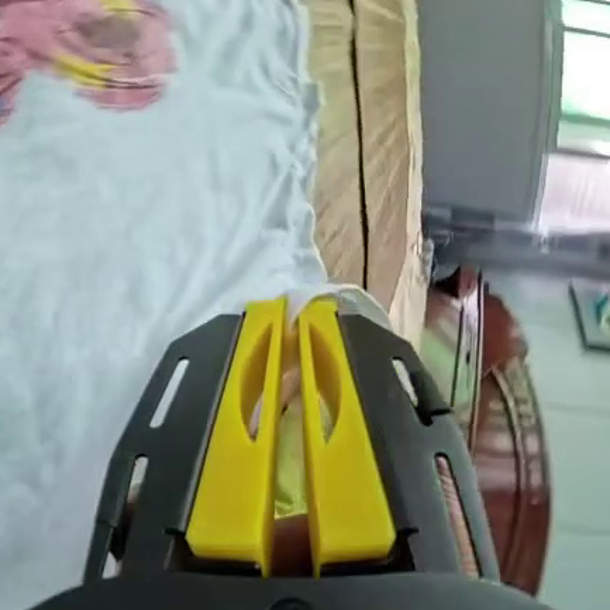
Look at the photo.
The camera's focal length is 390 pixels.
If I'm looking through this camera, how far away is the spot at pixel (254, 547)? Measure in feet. Roughly 0.2 ft from the viewpoint.
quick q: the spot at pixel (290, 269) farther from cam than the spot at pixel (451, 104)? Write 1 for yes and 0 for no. 0
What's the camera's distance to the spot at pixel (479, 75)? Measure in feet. Looks like 6.9 ft.
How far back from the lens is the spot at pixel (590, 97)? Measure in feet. 6.5 ft from the camera.
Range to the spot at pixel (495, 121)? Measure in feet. I'd estimate 7.4 ft.
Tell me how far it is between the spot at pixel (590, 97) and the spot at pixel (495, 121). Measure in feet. It comes to 2.3 ft.
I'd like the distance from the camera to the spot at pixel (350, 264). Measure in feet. Roughly 2.7 ft from the viewpoint.
